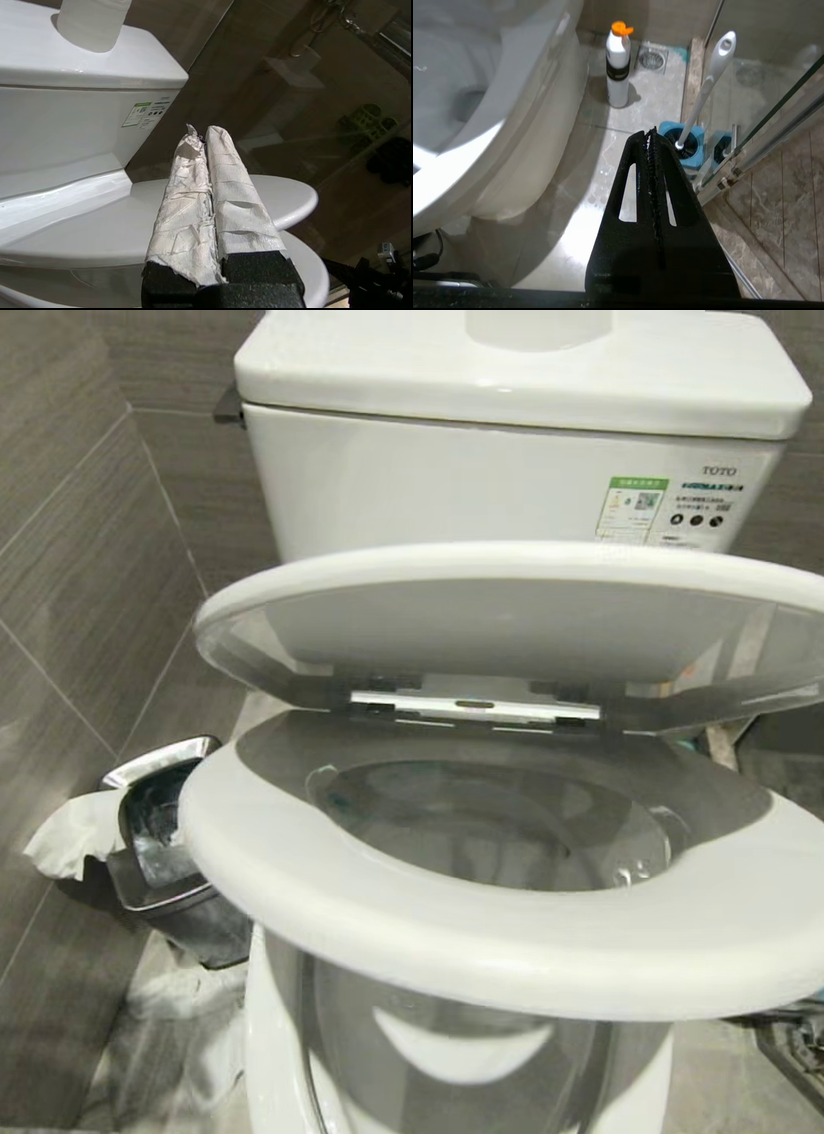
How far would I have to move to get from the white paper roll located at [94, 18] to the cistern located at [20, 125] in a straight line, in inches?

7.8

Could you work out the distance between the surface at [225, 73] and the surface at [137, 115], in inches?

24.5

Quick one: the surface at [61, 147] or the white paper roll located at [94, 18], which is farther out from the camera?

surface at [61, 147]

